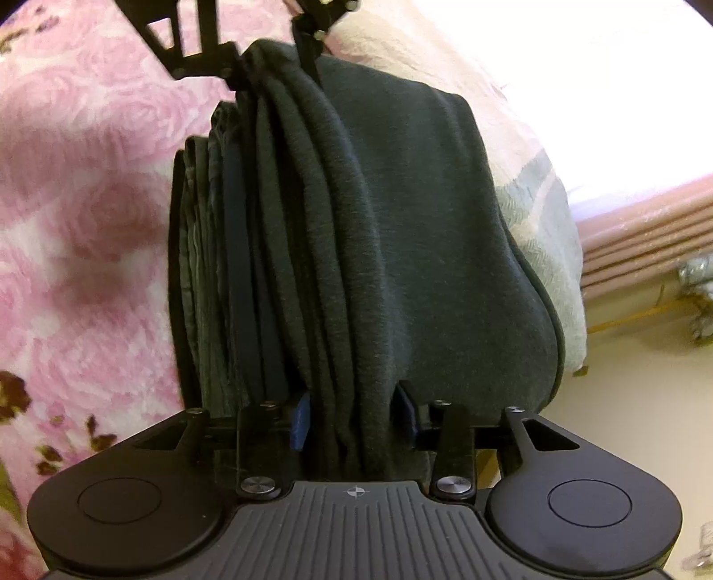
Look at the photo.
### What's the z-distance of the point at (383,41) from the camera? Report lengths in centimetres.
47.3

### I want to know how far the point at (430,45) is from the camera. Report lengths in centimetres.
58.3

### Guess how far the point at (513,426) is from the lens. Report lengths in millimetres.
77

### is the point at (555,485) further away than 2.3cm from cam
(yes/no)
Yes.

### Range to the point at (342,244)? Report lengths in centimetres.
10.8

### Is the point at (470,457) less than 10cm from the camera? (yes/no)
Yes.

